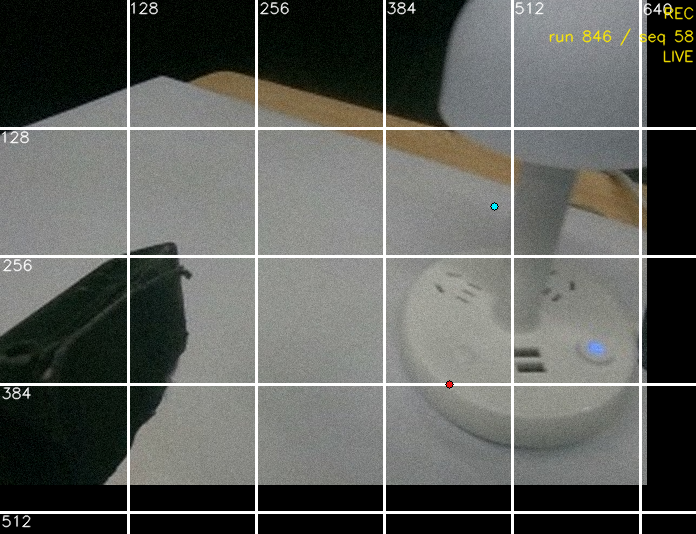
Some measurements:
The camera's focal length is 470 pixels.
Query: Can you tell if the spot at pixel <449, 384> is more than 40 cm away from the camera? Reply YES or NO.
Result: NO
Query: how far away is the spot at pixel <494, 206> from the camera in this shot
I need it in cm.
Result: ~36 cm
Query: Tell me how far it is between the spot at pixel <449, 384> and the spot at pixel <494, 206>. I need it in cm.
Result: ~19 cm
